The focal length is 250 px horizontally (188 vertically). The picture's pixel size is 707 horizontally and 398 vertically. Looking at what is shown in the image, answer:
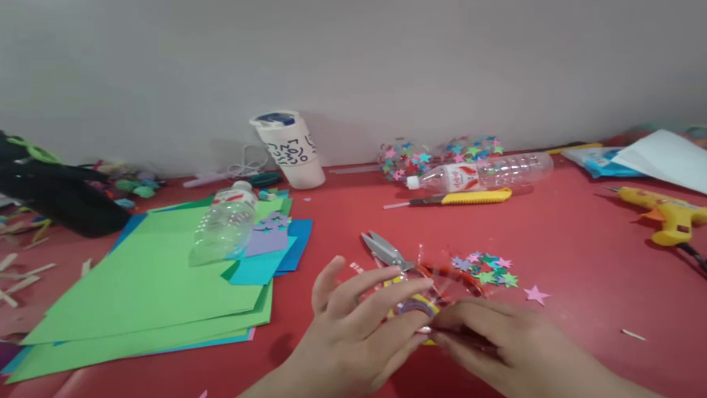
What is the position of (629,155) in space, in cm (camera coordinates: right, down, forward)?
(47.4, -10.0, 40.6)

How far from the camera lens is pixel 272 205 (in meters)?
0.504

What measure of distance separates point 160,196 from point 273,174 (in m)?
0.264

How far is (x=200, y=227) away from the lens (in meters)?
0.388

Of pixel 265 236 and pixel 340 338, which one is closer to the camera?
pixel 340 338

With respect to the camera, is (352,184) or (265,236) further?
(352,184)

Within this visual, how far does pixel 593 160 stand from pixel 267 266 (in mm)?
617

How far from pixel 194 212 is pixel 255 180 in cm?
14.5

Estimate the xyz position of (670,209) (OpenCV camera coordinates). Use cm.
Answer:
(42.0, 1.6, 29.7)

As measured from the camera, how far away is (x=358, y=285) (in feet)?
0.549

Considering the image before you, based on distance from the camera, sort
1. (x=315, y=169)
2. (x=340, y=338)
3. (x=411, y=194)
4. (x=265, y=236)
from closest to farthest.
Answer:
1. (x=340, y=338)
2. (x=265, y=236)
3. (x=411, y=194)
4. (x=315, y=169)

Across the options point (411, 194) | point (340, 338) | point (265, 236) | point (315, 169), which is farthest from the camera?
point (315, 169)

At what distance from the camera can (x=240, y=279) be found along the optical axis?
0.342m

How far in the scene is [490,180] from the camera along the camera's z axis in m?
0.445

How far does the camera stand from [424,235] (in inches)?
14.06

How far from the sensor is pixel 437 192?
457mm

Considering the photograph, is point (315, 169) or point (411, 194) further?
point (315, 169)

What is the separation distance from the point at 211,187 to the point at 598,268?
721 millimetres

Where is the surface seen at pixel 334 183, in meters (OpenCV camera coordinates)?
(-0.038, -0.042, 0.558)

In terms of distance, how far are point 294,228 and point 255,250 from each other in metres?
0.074

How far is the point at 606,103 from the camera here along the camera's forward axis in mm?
1553

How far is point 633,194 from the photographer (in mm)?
333

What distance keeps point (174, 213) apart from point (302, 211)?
0.266 m
